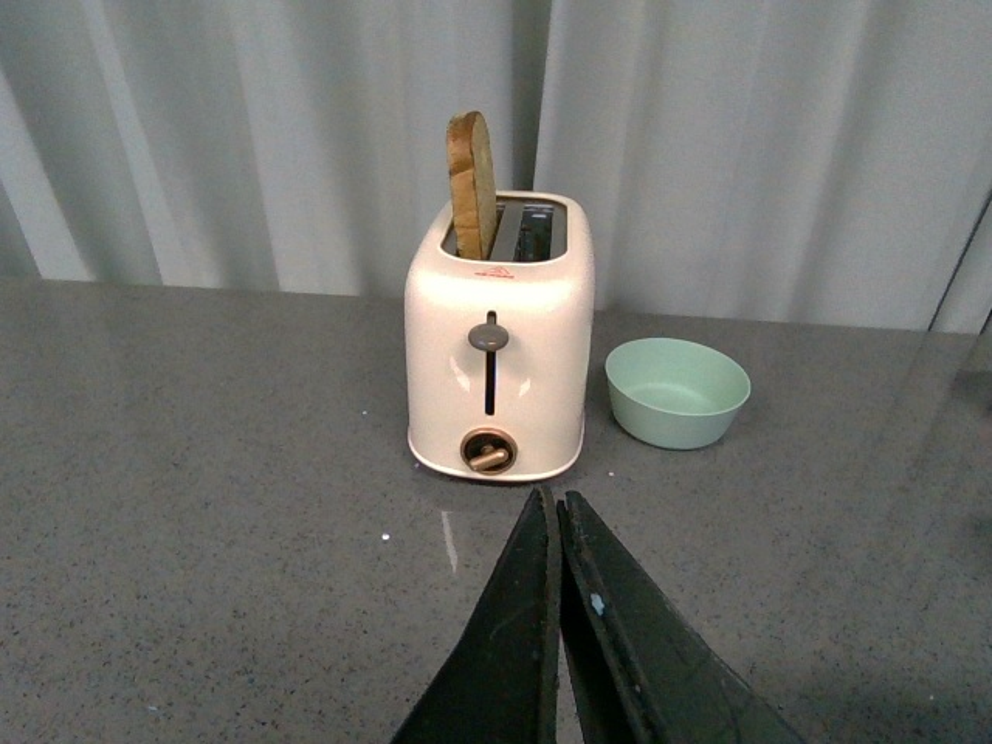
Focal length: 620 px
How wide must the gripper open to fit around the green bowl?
around 11.3 centimeters

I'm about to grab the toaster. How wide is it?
around 12.0 centimeters

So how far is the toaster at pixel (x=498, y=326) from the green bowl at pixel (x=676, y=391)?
around 26.6 centimeters

